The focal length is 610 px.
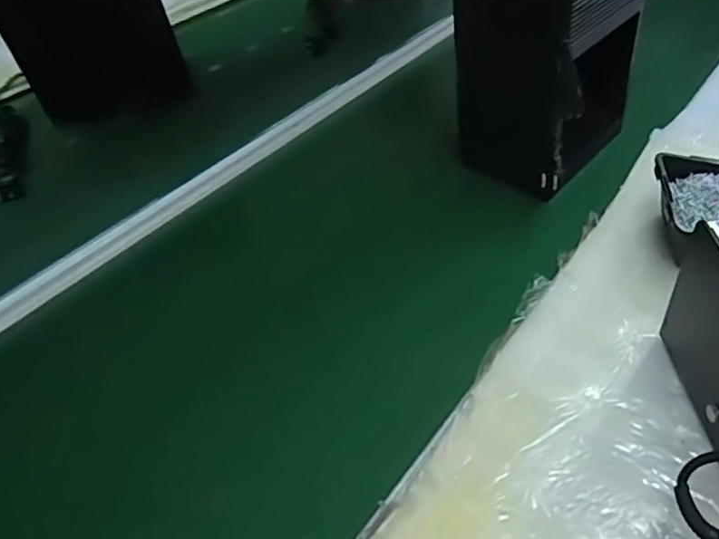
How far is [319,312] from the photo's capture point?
2.813ft

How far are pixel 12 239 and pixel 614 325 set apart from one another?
64.2 cm

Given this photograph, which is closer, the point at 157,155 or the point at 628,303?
the point at 628,303

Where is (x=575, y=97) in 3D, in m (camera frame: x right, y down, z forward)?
(0.190, -0.153, 0.515)

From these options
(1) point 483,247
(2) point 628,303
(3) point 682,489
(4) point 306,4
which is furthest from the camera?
(4) point 306,4

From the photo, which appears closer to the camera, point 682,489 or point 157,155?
point 682,489

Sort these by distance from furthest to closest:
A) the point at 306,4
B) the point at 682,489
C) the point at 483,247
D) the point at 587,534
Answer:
the point at 306,4
the point at 483,247
the point at 587,534
the point at 682,489

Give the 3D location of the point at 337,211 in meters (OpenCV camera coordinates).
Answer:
(-0.026, -0.083, 0.894)

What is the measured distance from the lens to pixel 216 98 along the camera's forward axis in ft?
3.101

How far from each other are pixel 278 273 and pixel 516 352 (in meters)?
0.436

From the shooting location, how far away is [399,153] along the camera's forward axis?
89.0cm

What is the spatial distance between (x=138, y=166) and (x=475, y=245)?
441mm

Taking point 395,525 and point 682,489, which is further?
point 395,525

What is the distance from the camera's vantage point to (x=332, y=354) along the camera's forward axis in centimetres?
84.5

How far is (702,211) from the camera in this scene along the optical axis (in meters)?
0.528

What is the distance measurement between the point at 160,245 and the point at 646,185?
60.0 cm

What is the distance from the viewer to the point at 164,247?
842 mm

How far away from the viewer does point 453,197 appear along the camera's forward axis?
33.66 inches

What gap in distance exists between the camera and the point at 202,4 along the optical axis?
1.199m

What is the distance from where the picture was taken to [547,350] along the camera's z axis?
1.658ft

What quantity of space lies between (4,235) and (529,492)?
62.7 cm

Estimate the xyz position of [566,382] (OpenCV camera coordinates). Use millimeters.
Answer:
(170, 93, 482)

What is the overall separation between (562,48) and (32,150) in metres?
0.712
